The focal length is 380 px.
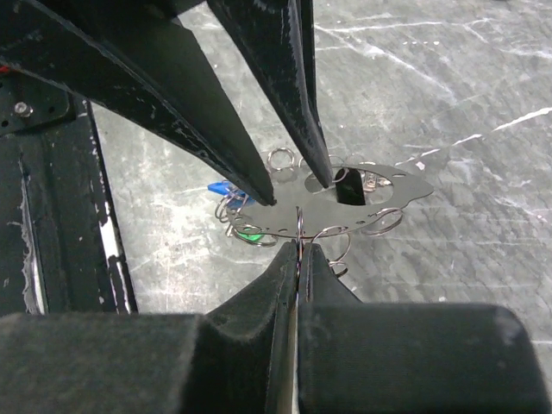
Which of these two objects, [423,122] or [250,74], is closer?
[423,122]

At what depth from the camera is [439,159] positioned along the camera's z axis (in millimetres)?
308

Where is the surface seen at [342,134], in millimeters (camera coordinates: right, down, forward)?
(59, -63, 324)

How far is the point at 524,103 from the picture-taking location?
1.028 feet

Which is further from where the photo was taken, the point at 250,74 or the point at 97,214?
the point at 250,74

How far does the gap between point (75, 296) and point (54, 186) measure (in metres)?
0.10

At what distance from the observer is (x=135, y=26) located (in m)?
0.10

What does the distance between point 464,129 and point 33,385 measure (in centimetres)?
34.6

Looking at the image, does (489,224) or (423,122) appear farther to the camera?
(423,122)

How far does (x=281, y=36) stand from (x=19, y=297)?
1.029 feet

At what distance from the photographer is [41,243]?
322mm

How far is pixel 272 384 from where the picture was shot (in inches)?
2.39

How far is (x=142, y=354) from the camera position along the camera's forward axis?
0.108 ft

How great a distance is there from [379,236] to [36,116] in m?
0.31

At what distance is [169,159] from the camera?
0.34 m

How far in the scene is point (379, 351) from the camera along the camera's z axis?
0.100 feet

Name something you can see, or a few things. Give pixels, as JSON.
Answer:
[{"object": "thin ring", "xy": [299, 226]}, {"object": "keyring", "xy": [395, 185]}]

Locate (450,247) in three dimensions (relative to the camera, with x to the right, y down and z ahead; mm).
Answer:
(140, 32, 287)
